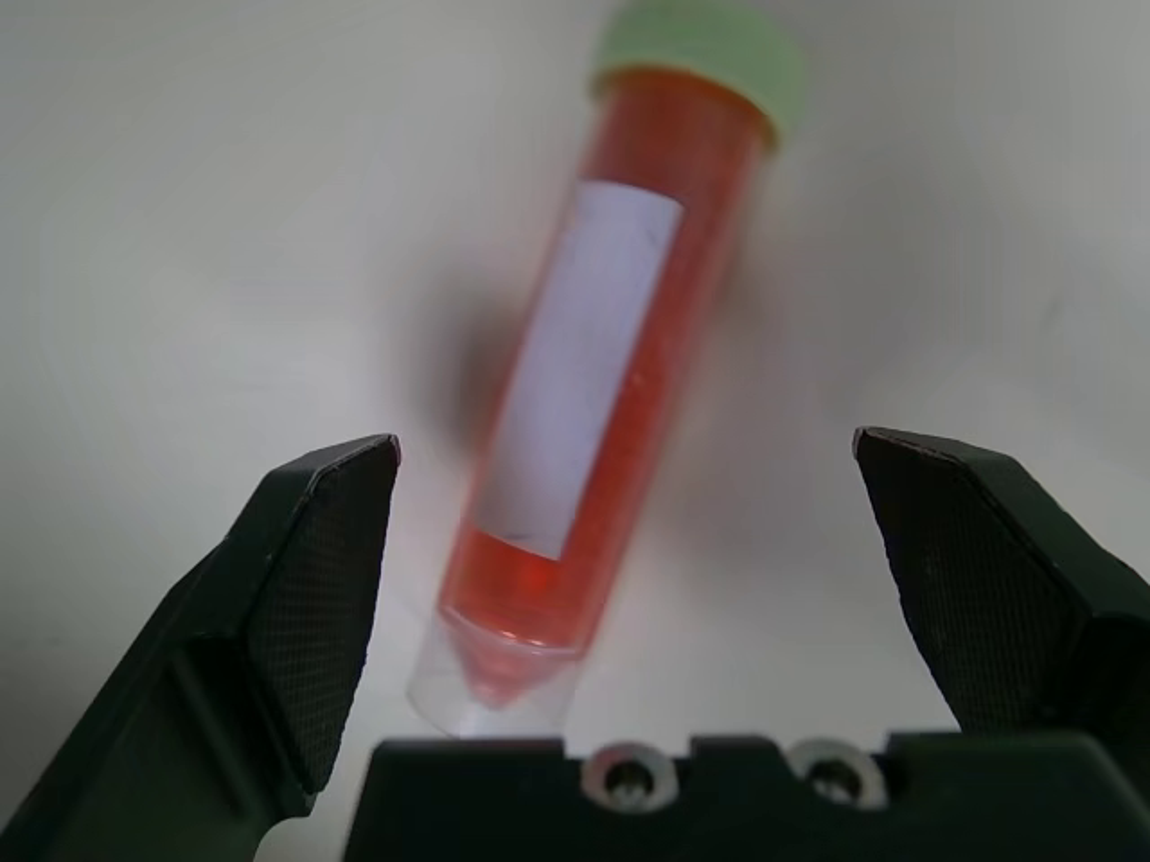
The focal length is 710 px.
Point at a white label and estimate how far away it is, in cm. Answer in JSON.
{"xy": [613, 250], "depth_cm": 10.4}
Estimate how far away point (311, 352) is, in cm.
12.4
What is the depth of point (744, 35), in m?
0.11
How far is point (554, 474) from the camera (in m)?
0.11
